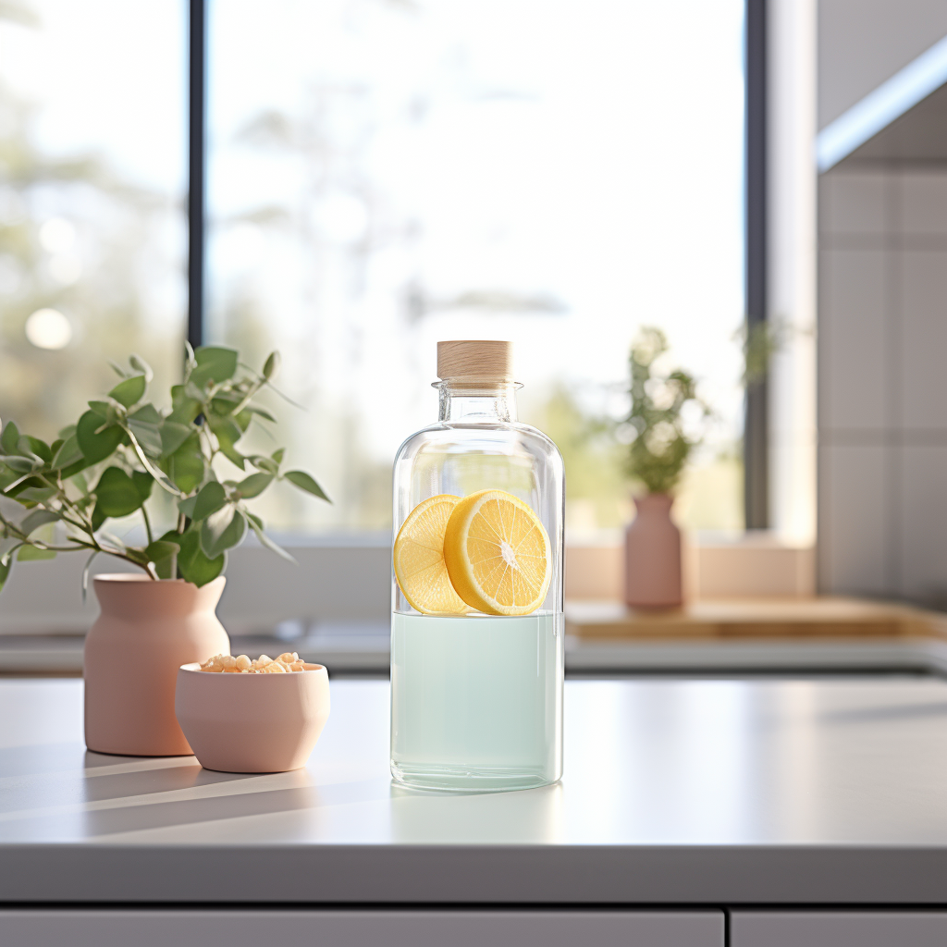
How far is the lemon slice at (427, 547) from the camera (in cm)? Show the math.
Edges: (427, 499), (439, 614)
Real span ≈ 6.8 cm
Span in pixels = sqrt((439 - 427)^2 + (614 - 499)^2) = 116 px
Focal length ≈ 1110 px
Depth = focal length * real span / span in pixels = 1110 * 6.8 / 116 = 65.1 cm
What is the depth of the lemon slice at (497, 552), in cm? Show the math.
Edges: (497, 489), (497, 614)
Real span ≈ 7.2 cm
Span in pixels = 614 - 489 = 125 px
Depth = focal length * real span / span in pixels = 1110 * 7.2 / 125 = 63.9 cm
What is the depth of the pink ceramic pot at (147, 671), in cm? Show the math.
Edges: (144, 575), (144, 755)
Real span ≈ 12.2 cm
Span in pixels = 755 - 575 = 180 px
Depth = focal length * real span / span in pixels = 1110 * 12.2 / 180 = 75.2 cm
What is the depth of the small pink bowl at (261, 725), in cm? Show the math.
Edges: (175, 715), (329, 715)
Real span ≈ 9.5 cm
Span in pixels = 329 - 175 = 154 px
Depth = focal length * real span / span in pixels = 1110 * 9.5 / 154 = 68.5 cm
